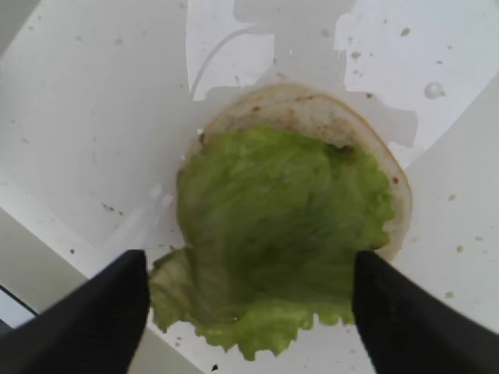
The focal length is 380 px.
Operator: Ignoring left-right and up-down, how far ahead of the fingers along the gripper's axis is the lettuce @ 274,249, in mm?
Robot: Roughly 7mm.
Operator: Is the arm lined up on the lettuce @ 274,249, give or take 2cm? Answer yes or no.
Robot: Yes.
